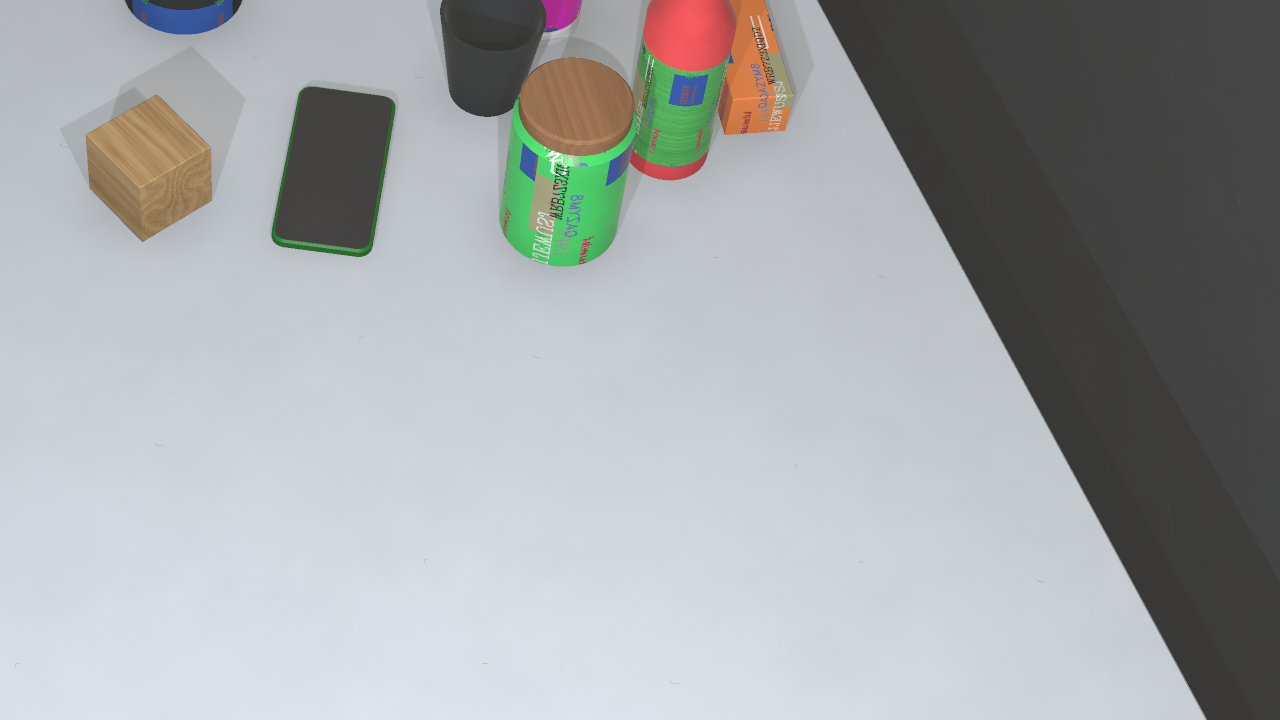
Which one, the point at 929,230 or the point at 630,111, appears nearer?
the point at 630,111

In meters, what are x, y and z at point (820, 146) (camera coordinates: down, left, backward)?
(-0.153, -0.130, -1.837)

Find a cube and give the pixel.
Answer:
(149, 167)

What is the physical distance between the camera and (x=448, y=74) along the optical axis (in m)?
1.80

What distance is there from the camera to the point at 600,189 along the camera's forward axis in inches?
66.11

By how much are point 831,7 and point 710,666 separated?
96.9cm

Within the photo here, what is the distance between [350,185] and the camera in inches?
68.99

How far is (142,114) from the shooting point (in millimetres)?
1701

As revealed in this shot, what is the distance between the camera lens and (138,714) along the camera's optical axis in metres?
1.51

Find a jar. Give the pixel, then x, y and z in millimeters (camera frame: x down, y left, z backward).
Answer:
(567, 161), at (-128, 47, -1651)

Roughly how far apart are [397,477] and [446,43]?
0.32 meters

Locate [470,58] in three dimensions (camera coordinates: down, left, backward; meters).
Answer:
(-0.207, 0.116, -1.755)

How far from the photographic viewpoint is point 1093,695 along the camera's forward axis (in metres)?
1.60

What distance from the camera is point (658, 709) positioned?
1.56m

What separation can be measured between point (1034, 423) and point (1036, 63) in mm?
424

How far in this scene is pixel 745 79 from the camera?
181.3 centimetres

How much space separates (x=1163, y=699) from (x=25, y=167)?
83.1 centimetres

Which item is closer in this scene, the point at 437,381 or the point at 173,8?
the point at 437,381
